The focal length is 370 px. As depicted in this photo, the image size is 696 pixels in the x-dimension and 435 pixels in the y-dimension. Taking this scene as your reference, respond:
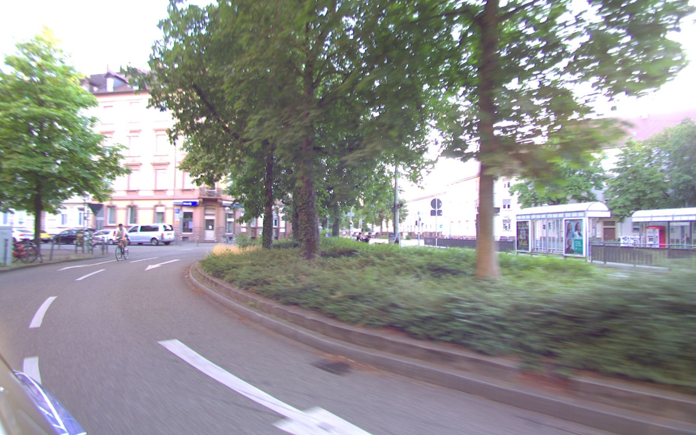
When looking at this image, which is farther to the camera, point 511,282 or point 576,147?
point 511,282

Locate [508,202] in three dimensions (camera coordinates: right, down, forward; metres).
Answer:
(24.00, -2.22, 55.91)

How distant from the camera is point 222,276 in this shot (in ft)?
30.8

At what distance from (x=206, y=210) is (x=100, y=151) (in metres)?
20.4

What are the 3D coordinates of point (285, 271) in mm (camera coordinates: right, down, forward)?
(-1548, 1297, 9098)

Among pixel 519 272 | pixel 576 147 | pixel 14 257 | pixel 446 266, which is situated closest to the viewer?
pixel 576 147

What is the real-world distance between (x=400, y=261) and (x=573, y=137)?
465cm

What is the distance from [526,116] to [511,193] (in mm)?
49826

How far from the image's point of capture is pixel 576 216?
1846 centimetres

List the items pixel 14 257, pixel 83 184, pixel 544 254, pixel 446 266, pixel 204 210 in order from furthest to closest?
pixel 204 210, pixel 83 184, pixel 14 257, pixel 544 254, pixel 446 266

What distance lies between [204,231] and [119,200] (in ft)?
34.2

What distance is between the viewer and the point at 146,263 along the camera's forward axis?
651 inches

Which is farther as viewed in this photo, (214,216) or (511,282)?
(214,216)

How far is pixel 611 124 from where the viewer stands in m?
4.60

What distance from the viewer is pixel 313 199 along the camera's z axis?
11.2 m

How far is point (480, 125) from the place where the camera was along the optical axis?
5.31m

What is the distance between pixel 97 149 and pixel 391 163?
15.9 metres

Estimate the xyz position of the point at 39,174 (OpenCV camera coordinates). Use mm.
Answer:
(-13219, -1781, 15741)

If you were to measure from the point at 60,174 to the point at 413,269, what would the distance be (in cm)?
1713

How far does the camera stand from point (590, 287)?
4998 mm

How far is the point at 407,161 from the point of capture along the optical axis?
27.3 feet

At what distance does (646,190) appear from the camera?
3549cm

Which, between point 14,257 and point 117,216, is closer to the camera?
point 14,257
